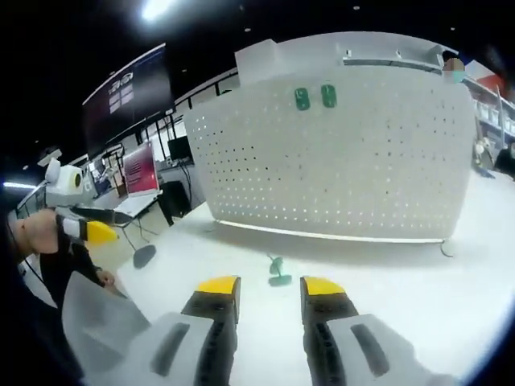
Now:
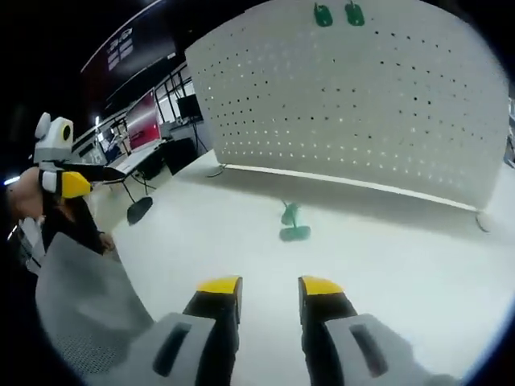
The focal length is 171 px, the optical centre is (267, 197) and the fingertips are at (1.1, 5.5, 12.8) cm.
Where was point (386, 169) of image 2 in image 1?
[360, 222]
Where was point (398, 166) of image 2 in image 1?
[371, 218]
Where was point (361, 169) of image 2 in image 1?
[337, 224]
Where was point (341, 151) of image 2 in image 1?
[319, 211]
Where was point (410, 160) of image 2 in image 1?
[382, 212]
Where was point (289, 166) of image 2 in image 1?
[274, 224]
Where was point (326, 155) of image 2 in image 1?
[306, 215]
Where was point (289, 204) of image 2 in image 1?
[275, 257]
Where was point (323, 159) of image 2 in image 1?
[304, 217]
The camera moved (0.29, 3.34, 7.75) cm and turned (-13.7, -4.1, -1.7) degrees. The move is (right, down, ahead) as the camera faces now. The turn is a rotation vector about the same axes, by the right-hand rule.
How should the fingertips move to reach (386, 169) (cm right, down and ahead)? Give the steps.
In image 1: (360, 222)
Lens distortion: too large to triangulate
Depth ≈ 24.3 cm
Right of the camera ≈ 20.9 cm
Down from the camera ≈ -5.0 cm
From the fingertips = (right, down, depth) - fingertips = (20.9, -5.0, 24.3) - (1.1, 5.5, 12.8) = (19.8, -10.5, 11.5) cm
Between the fingers? no
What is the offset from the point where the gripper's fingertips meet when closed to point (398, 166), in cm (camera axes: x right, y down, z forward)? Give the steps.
In image 1: (371, 218)
Lens distortion: too large to triangulate
Depth ≈ 22.7 cm
Right of the camera ≈ 22.6 cm
Down from the camera ≈ -5.3 cm
From the fingertips = (right, down, depth) - fingertips = (22.6, -5.3, 22.7) - (1.1, 5.5, 12.8) = (21.5, -10.8, 9.9) cm
Between the fingers? no
